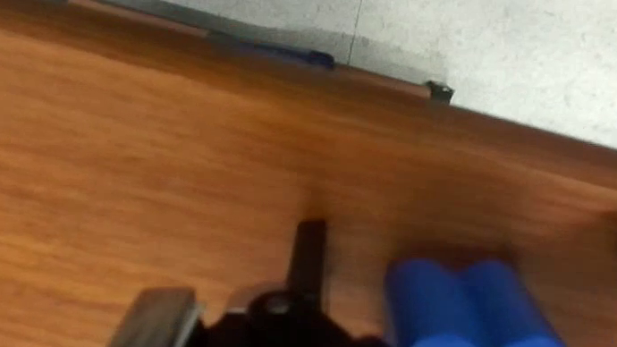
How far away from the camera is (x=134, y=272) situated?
16.3 cm

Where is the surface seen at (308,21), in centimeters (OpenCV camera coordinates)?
(0.1, -20.7, 89.5)

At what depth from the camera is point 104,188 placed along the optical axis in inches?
6.22

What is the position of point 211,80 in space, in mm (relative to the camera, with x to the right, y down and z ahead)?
(-21, -21, 150)

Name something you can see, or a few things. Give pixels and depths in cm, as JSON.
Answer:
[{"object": "wooden table", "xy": [19, 170], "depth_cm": 15.8}]

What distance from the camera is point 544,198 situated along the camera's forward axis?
152 mm

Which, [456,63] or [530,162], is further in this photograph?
[456,63]

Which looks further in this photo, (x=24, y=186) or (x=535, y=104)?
(x=535, y=104)

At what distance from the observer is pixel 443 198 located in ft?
0.504

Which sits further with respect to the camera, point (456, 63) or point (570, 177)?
point (456, 63)

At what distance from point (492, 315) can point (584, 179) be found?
0.041 meters

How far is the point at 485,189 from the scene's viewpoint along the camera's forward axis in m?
0.152

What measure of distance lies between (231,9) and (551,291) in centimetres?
80.1

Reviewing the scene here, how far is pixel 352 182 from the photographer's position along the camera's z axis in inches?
6.05

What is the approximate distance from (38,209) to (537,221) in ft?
0.388

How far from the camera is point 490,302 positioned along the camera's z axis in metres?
0.142

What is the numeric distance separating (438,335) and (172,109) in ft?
0.252

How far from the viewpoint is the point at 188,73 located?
15.0cm
